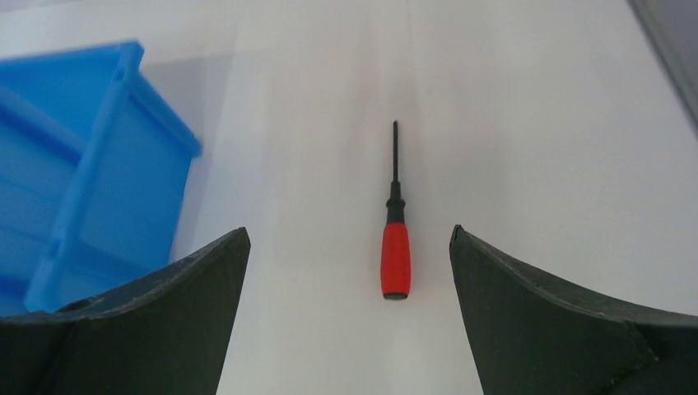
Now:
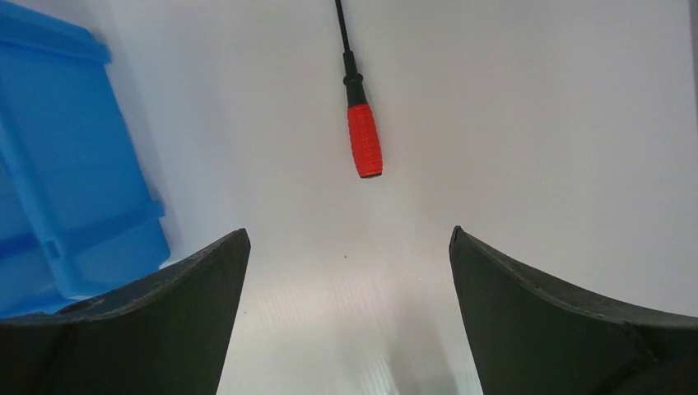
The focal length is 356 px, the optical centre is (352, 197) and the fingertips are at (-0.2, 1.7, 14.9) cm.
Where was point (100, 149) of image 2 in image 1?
[150, 205]
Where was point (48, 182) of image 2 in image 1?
[96, 196]
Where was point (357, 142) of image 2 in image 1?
[387, 258]
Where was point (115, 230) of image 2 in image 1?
[118, 272]
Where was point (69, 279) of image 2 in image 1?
[46, 287]
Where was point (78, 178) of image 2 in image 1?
[119, 212]
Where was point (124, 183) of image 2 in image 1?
[151, 244]
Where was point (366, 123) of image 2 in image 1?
[401, 239]
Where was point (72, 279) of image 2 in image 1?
[48, 288]
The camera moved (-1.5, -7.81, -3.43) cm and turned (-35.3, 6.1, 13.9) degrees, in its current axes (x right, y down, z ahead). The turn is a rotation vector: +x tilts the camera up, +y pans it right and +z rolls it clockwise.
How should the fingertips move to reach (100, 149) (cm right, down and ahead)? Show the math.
In image 1: (150, 205)
Lens distortion: small
Corrected for the turn = (150, 205) rotated by (35.3, -6.1, -13.9) degrees = (38, 23)
Disparity in y = 23 − 149 = -126 px
Pixels from centre = 23 − 197 = -174 px
Depth = (focal length × move down − pixels from centre × move ahead) / disparity = (356 × (-7.81) − (-174) × (-3.43)) / (-126) = (-2780.36 − 596.82) / (-126) = -3377.18 / (-126) = 26.8 cm
Right of the camera ≈ -19.2 cm
Down from the camera ≈ -3.7 cm
From the fingertips = (right, down, depth) − fingertips = (-19.2, -3.7, 26.8) − (-0.2, 1.7, 14.9) = (-19.0, -5.4, 11.9) cm
If I closed now, would that point be between the fingertips? no
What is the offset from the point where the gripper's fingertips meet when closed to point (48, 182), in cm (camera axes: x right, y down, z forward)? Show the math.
In image 1: (96, 196)
Lens distortion: small
Corrected for the turn = (96, 196) rotated by (35.3, -6.1, -13.9) degrees = (-38, 28)
Disparity in y = 28 − 182 = -154 px
Pixels from centre = 28 − 197 = -169 px
Depth = (focal length × move down − pixels from centre × move ahead) / disparity = (356 × (-7.81) − (-169) × (-3.43)) / (-154) = (-2780.36 − 579.67) / (-154) = -3360.03 / (-154) = 21.8 cm
Right of the camera ≈ -18.8 cm
Down from the camera ≈ -1.0 cm
From the fingertips = (right, down, depth) − fingertips = (-18.8, -1.0, 21.8) − (-0.2, 1.7, 14.9) = (-18.6, -2.7, 6.9) cm
If I closed now, would that point be between the fingertips? no
